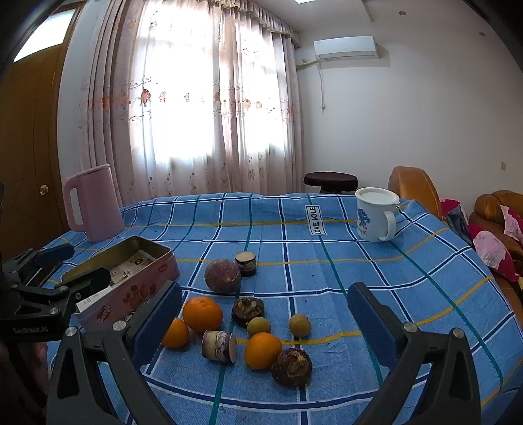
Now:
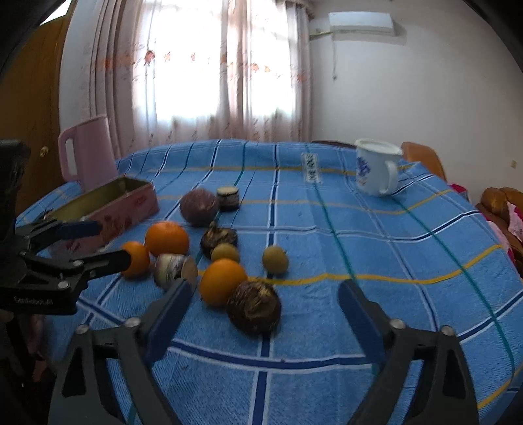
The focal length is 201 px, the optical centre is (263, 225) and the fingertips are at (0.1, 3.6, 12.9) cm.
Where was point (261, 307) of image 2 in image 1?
[299, 369]
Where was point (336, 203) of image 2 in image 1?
[342, 259]
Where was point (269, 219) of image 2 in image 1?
[286, 283]
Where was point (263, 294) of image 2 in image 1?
[300, 360]
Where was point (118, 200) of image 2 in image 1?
[142, 269]
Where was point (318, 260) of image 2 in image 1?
[334, 320]
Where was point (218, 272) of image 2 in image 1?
[259, 345]
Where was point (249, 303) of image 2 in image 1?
[290, 367]
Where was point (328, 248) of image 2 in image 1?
[341, 307]
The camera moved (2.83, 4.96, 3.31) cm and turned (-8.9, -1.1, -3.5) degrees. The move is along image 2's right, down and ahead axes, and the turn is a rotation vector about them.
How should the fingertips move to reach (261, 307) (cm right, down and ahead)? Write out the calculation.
Same point in image 1: (299, 369)
Lens distortion: too large to triangulate
Estimated depth ~ 12.3 cm
Right of the camera ~ -0.2 cm
Down from the camera ~ 5.3 cm
Offset = (right, down, depth) - fingertips = (-0.2, 5.3, 12.3) - (0.1, 3.6, 12.9) = (-0.3, 1.7, -0.6) cm
Would the fingertips close on that exact spot? maybe
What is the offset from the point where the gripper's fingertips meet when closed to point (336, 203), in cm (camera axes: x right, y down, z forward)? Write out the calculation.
Same point in image 1: (342, 259)
Lens distortion: too large to triangulate
Estimated depth ~ 30.6 cm
Right of the camera ~ 11.6 cm
Down from the camera ~ -3.4 cm
Offset = (right, down, depth) - fingertips = (11.6, -3.4, 30.6) - (0.1, 3.6, 12.9) = (11.5, -7.0, 17.7) cm
Would the fingertips close on that exact spot? no
